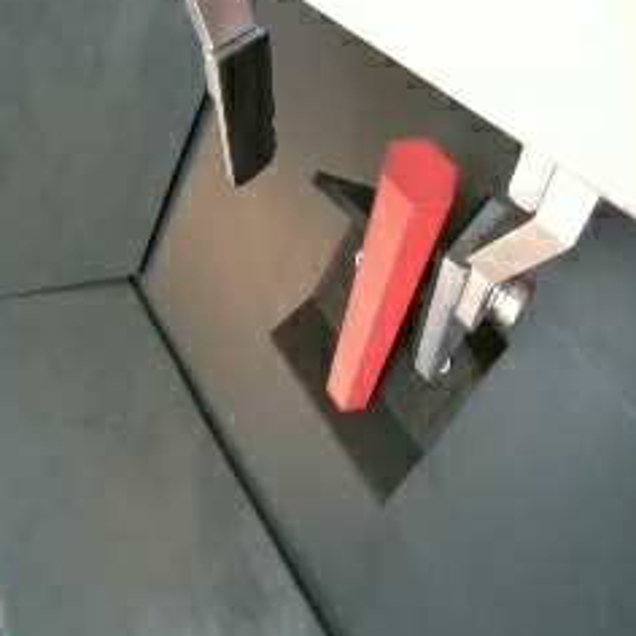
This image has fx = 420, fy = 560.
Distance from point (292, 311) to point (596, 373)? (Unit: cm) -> 21.0
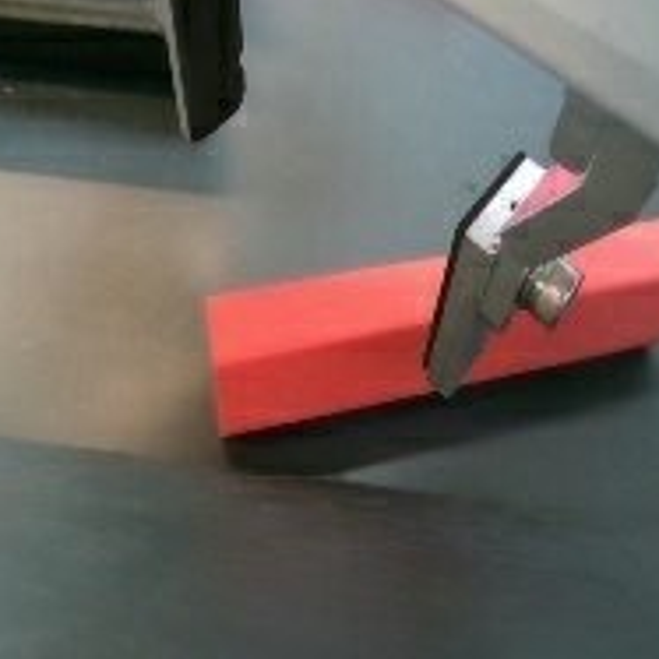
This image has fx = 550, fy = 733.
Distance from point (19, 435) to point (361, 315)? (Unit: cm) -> 10.4
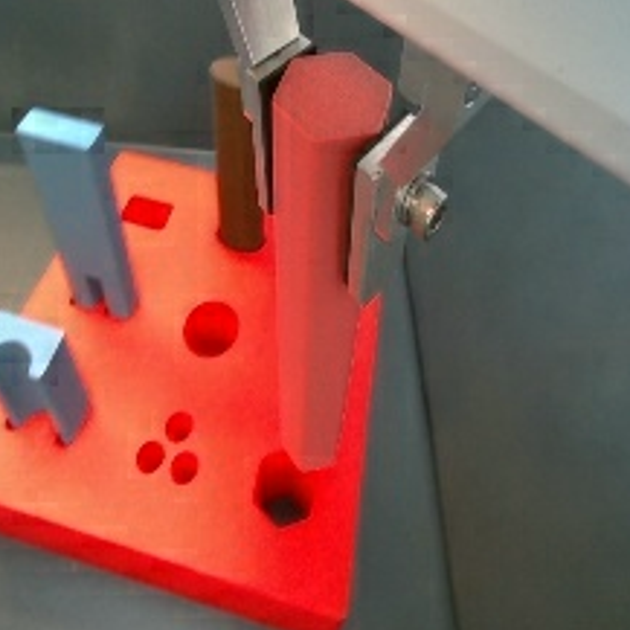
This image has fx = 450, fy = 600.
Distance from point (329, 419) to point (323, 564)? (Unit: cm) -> 6.5
